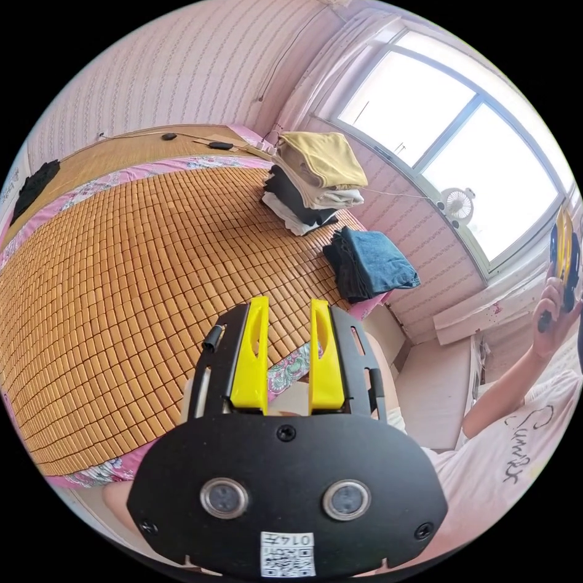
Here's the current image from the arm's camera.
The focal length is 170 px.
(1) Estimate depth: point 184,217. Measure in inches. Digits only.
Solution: 18.8
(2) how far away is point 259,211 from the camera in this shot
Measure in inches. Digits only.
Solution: 25.3
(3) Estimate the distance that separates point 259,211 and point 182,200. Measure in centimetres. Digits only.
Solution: 30.0
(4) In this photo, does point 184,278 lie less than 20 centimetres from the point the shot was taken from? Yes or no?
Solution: no
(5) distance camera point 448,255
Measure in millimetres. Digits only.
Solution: 1036
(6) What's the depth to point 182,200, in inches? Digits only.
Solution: 20.3
